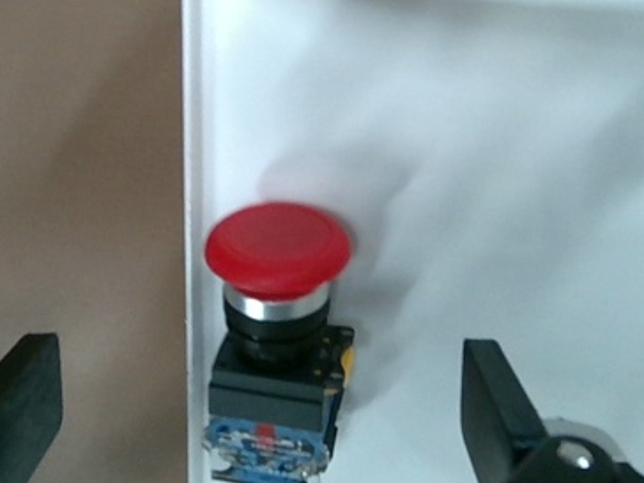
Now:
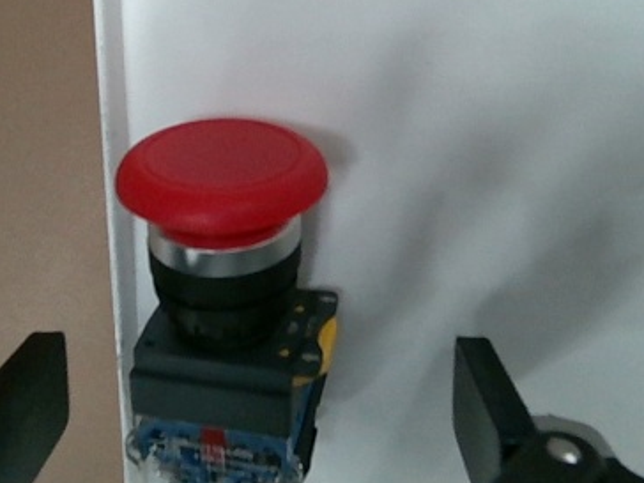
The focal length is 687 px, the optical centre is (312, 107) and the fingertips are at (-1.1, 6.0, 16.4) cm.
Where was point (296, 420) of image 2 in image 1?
[325, 420]
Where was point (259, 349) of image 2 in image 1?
[299, 370]
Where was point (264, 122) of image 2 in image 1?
[308, 209]
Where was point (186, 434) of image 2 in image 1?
[246, 429]
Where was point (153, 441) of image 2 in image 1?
[221, 434]
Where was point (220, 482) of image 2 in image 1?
[269, 464]
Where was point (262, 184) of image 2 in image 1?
[306, 257]
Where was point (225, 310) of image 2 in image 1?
[279, 343]
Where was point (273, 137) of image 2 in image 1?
[314, 221]
